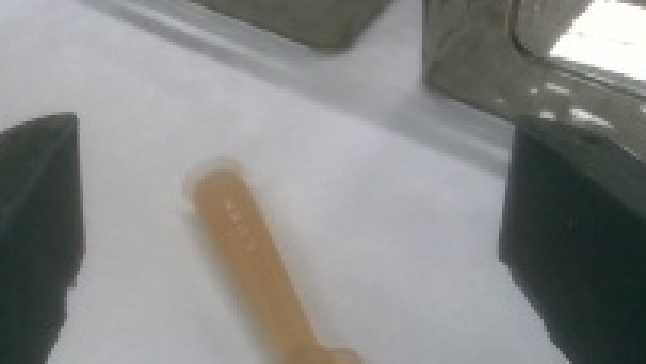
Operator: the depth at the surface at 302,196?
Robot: The camera is 236mm from the surface at 302,196.
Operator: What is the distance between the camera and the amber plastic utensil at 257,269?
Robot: 206mm or so.
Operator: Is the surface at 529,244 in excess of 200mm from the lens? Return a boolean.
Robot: false
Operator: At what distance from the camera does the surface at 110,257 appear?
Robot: I'd estimate 223mm.
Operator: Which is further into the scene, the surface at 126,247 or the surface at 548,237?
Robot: The surface at 126,247 is deeper.
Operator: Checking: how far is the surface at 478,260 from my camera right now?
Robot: Maybe 218mm.
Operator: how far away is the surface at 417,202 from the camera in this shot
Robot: The camera is 232mm from the surface at 417,202.
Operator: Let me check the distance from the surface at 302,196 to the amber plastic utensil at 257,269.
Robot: It comes to 38mm.
